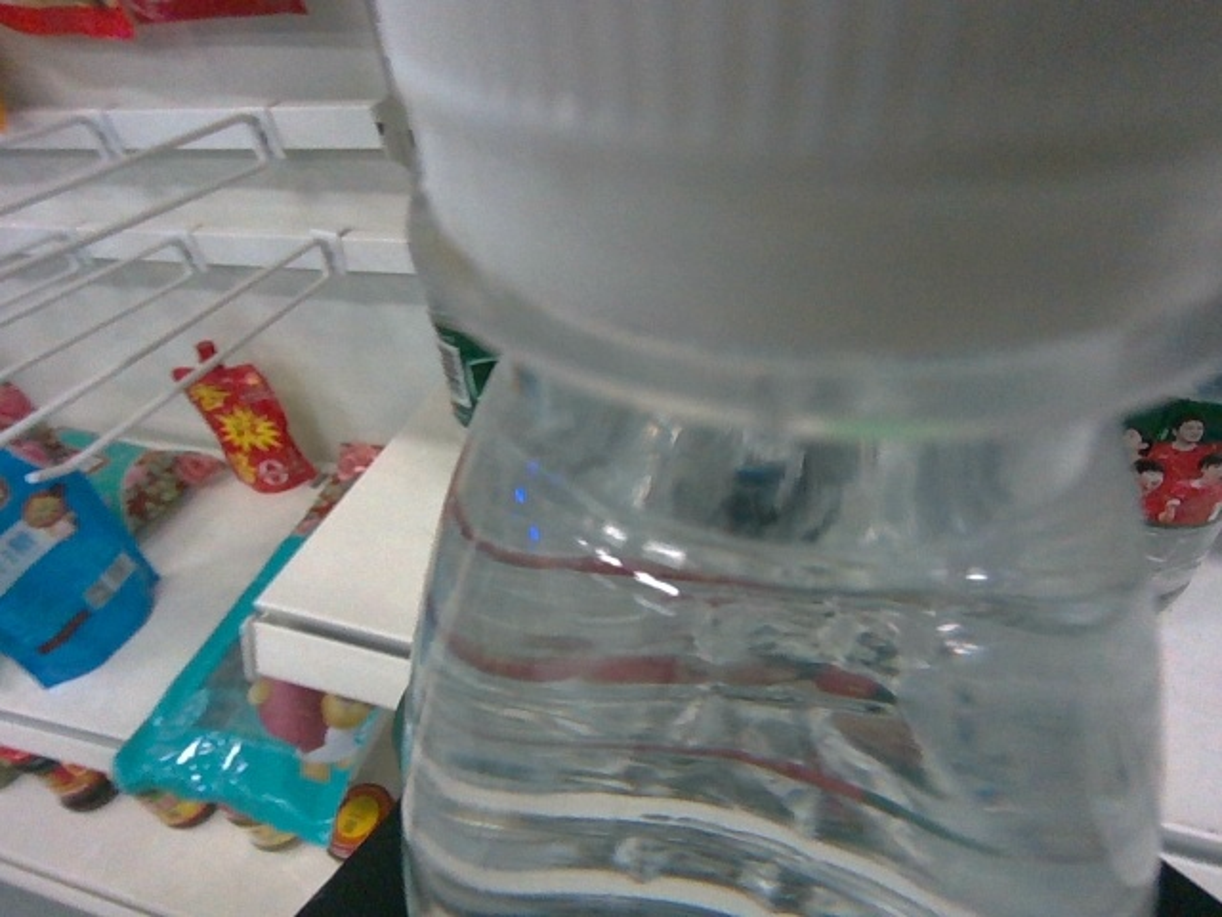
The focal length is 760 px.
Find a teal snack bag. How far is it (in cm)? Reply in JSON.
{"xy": [79, 581], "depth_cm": 63.6}
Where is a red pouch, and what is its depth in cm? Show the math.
Position in the image: (235, 400)
Endpoints: (214, 367), (288, 488)
Size in pixels = √((288 − 214)² + (488 − 367)²) = 142 px
Actual size ≈ 14.6 cm
Depth = focal length × actual size / size in pixels = 760 × 14.6 / 142 = 78.1 cm
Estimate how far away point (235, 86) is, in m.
0.561
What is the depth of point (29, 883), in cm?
83.4
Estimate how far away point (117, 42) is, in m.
0.564
